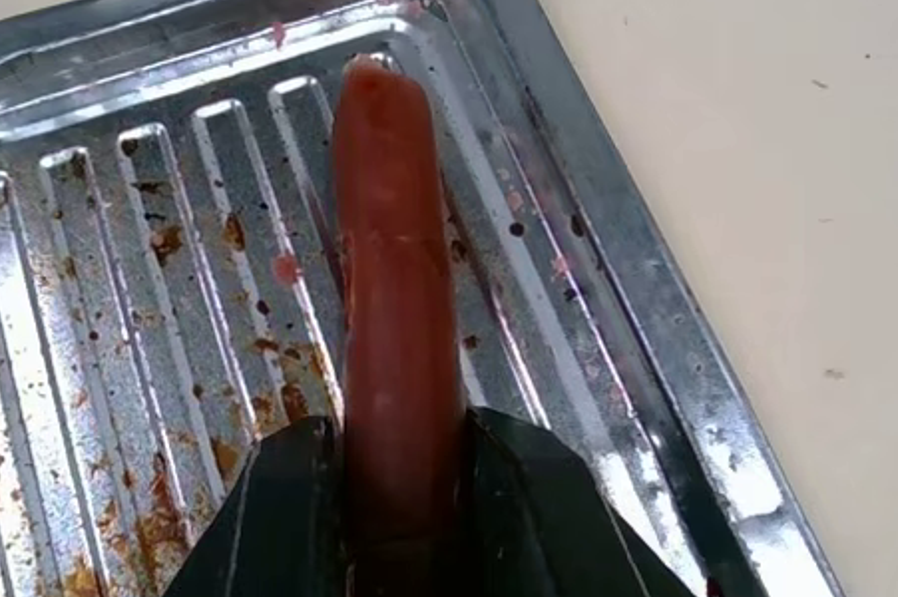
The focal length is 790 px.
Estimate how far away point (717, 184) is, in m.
0.121
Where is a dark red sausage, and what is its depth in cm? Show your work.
Location: (395, 255)
Edges: (344, 414), (465, 409)
Apparent size = √((465 − 344)² + (414 − 409)²) = 121 px
Actual size ≈ 1.4 cm
Distance from the camera = focal length × actual size ÷ apparent size = 790 × 1.4 ÷ 121 = 9.1 cm
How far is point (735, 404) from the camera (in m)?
0.104
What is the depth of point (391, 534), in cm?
8.6
